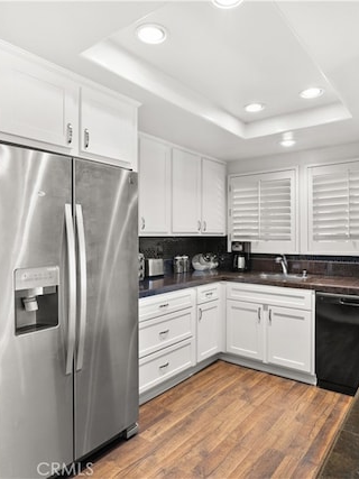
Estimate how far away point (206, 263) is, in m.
3.896
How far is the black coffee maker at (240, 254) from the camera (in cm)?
410.9
